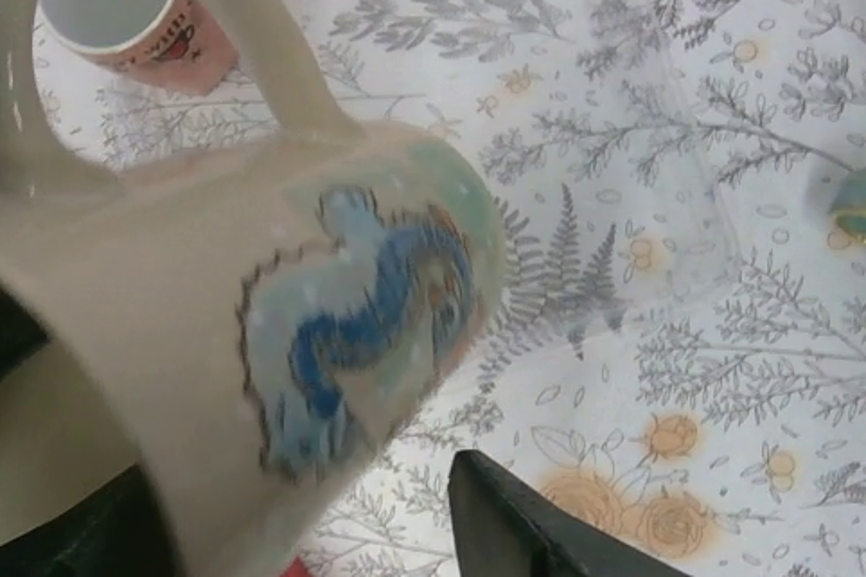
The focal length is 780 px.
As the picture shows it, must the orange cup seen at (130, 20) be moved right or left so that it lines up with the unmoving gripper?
Right.
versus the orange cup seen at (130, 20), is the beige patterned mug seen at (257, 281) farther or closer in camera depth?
Closer.
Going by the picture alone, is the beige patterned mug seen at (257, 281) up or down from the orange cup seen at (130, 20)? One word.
Down.
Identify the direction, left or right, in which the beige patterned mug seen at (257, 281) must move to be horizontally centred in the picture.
Right.
